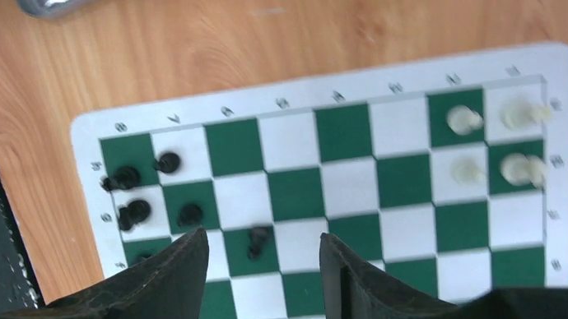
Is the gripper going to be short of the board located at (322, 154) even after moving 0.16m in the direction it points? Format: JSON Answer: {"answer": false}
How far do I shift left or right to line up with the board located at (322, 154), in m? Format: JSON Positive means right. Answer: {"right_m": 0.036}
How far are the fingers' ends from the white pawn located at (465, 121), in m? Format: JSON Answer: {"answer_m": 0.161}
